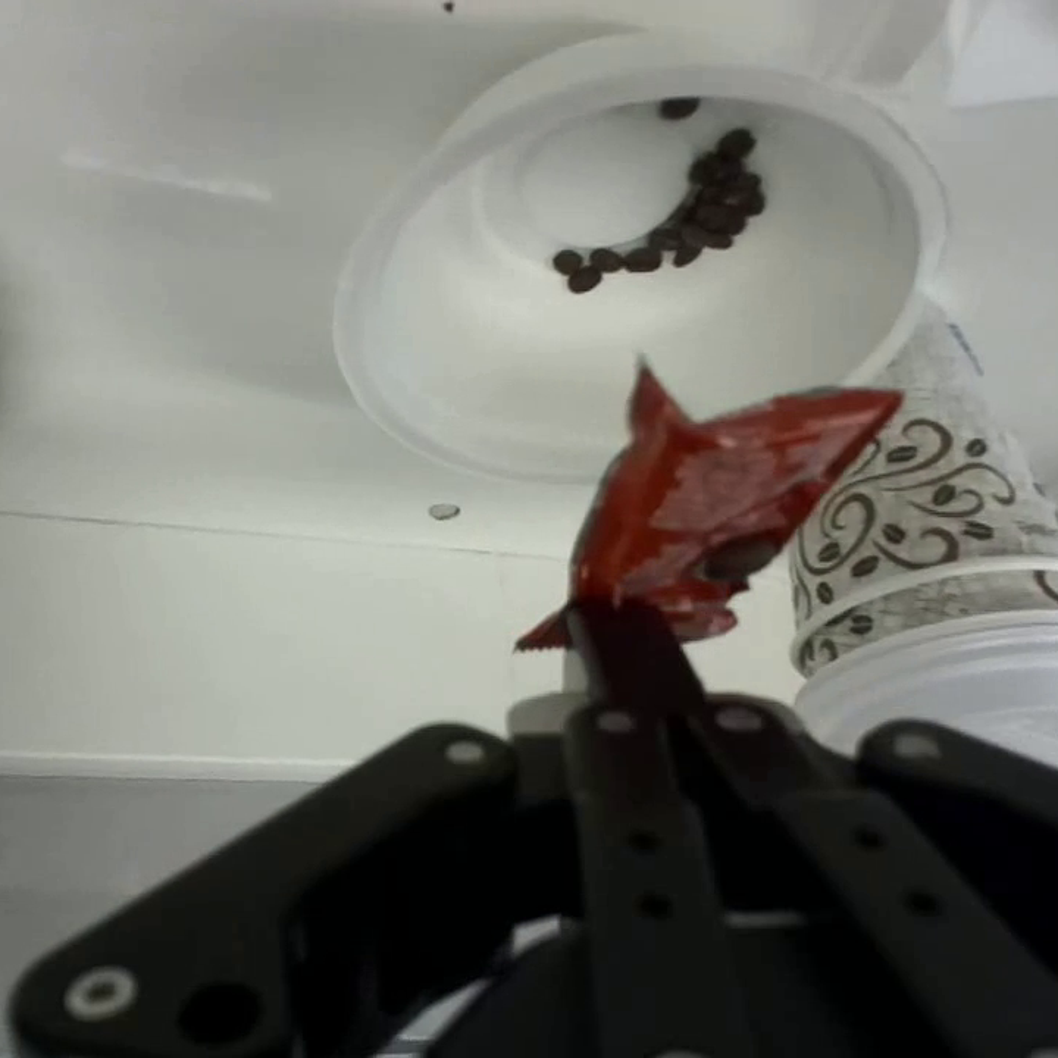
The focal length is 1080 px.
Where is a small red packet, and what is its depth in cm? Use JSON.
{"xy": [710, 490], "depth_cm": 14.7}
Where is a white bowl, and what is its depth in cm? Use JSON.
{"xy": [488, 357], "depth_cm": 36.1}
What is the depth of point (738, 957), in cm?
9.0
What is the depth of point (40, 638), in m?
0.43
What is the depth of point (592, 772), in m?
0.11
